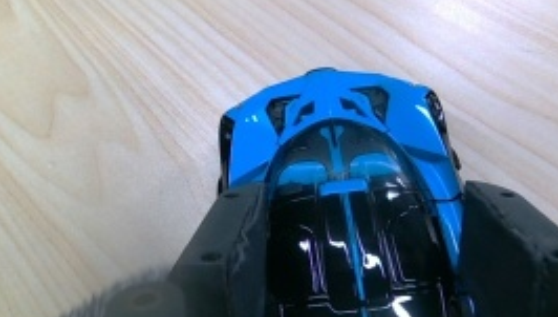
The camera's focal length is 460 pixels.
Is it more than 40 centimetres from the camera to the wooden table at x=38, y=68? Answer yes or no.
no
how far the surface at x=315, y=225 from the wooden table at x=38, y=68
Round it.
17 centimetres
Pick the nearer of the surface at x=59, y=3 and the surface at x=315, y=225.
the surface at x=315, y=225
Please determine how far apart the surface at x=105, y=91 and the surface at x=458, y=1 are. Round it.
15 centimetres
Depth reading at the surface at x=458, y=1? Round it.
20 centimetres
